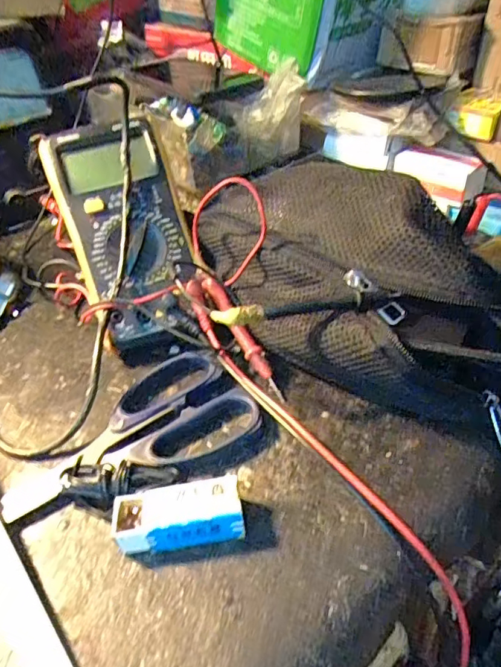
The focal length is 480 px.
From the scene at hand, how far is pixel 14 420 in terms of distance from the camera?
30.6 cm

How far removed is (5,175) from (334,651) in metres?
0.510

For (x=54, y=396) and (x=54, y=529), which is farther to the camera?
(x=54, y=396)

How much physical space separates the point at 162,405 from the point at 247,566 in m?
0.108

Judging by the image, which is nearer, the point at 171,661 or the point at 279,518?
the point at 171,661

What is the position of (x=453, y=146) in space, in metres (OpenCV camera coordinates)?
(0.177, -0.163, 0.420)

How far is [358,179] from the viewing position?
0.320m

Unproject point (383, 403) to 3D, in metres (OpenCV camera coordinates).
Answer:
(0.080, 0.042, 0.290)

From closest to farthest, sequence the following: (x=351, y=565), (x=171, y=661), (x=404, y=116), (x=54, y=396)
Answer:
1. (x=171, y=661)
2. (x=351, y=565)
3. (x=54, y=396)
4. (x=404, y=116)

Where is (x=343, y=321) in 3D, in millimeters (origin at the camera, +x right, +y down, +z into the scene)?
(50, -7, 260)

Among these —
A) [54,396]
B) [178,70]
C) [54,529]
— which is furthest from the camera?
[178,70]

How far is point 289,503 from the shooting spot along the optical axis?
24.9 cm

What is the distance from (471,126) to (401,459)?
30.9 centimetres

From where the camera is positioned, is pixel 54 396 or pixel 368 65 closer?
pixel 54 396

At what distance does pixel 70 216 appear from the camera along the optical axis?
1.124ft

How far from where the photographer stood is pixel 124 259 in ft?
1.104

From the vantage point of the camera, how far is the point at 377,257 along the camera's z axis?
0.283 metres

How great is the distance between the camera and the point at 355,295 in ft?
0.867

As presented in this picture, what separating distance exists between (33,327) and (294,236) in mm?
221

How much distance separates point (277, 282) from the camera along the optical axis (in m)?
0.319

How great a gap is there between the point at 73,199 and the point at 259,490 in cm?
23.7

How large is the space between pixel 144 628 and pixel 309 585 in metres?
0.074

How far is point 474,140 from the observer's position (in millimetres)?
419
